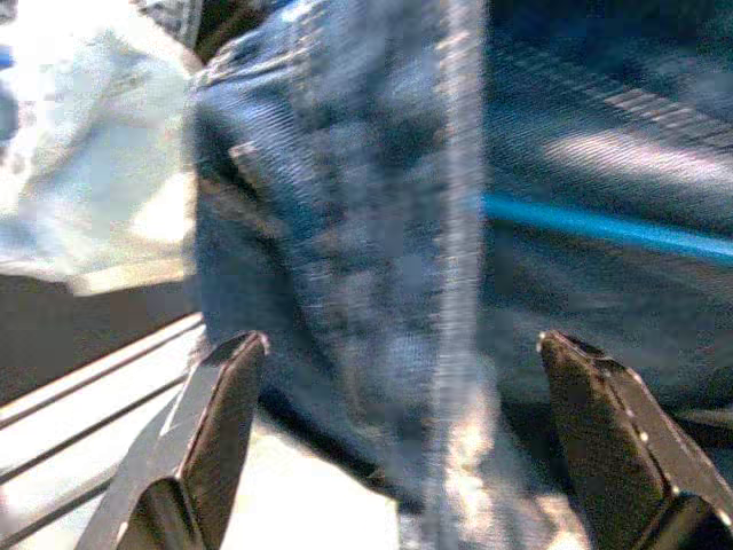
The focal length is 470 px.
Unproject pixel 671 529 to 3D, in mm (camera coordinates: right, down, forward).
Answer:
(44, 37, 67)

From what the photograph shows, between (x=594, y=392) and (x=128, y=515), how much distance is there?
7.9cm

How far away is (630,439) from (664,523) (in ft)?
0.04

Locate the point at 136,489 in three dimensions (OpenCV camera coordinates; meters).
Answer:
(-0.033, 0.031, 0.065)

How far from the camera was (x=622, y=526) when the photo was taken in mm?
75

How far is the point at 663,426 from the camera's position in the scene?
2.91 inches

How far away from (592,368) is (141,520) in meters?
0.08

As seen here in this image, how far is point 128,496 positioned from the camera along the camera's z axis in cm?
6.4

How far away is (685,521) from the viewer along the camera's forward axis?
0.215ft

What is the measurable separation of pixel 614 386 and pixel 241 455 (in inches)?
2.74

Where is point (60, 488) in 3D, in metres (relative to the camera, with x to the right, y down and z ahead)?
(-0.536, 0.375, 0.799)

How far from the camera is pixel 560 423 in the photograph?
0.10 meters

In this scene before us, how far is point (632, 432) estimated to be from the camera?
0.244ft

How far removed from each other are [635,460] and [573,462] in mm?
23

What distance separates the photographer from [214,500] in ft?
0.25

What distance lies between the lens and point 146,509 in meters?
0.06

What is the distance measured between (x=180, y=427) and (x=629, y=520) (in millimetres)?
74

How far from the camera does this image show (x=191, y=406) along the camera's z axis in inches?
3.11
